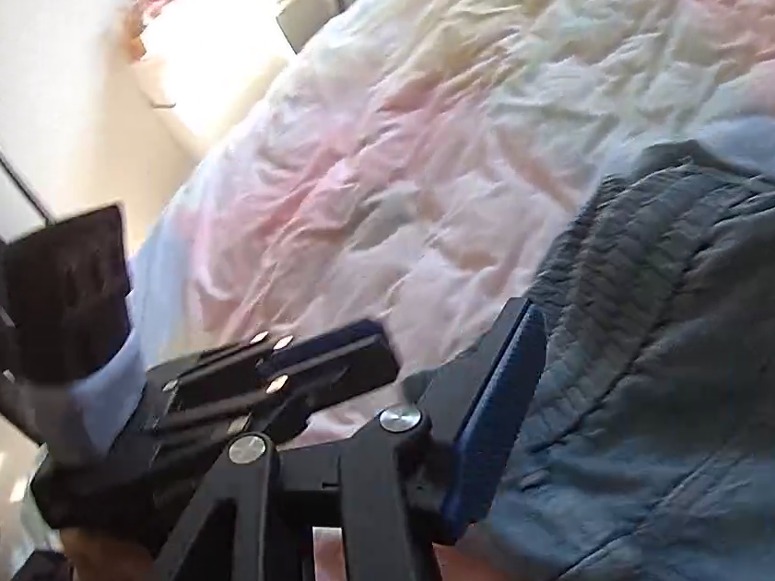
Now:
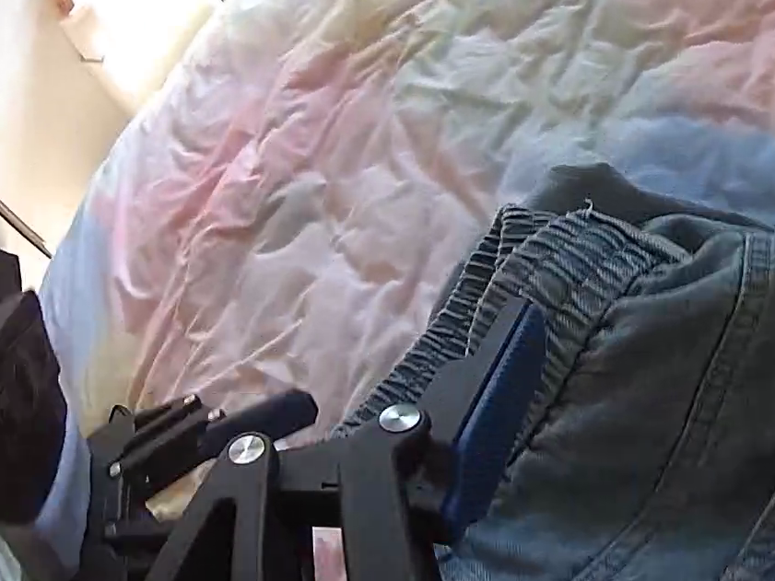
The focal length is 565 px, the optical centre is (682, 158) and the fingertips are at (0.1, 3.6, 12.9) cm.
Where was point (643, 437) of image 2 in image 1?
[742, 350]
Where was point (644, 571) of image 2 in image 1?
[744, 479]
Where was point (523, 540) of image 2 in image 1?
[622, 462]
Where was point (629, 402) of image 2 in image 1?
[732, 319]
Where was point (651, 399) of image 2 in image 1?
[746, 314]
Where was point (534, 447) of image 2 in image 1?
[635, 371]
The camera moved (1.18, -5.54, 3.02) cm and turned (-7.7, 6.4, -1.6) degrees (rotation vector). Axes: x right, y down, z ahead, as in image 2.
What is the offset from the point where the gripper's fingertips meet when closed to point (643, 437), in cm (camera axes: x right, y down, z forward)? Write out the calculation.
In image 1: (742, 350)
Lens distortion: too large to triangulate
Depth ≈ 18.5 cm
Right of the camera ≈ -1.4 cm
Down from the camera ≈ 10.1 cm
Offset = (right, down, depth) − fingertips = (-1.4, 10.1, 18.5) − (0.1, 3.6, 12.9) = (-1.5, 6.5, 5.6) cm
Would the fingertips close on that exact spot? no
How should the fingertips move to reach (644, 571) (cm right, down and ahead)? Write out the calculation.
In image 1: (744, 479)
Lens distortion: too large to triangulate
Depth ≈ 15.7 cm
Right of the camera ≈ -1.3 cm
Down from the camera ≈ 14.3 cm
Offset = (right, down, depth) − fingertips = (-1.3, 14.3, 15.7) − (0.1, 3.6, 12.9) = (-1.4, 10.7, 2.8) cm
Would the fingertips close on that exact spot? no
